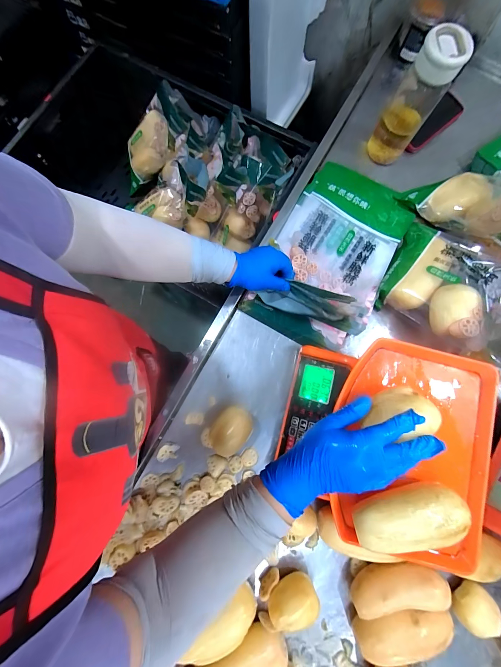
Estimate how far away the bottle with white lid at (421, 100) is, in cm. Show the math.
Opposite edges: (462, 26), (378, 164)
Physical size ≈ 30.0 cm
Apparent size = √((462 − 378)² + (164 − 26)²) = 162 px
Focal length ≈ 280 px
Depth = focal length × physical size / apparent size = 280 × 30.0 / 162 = 51.9 cm
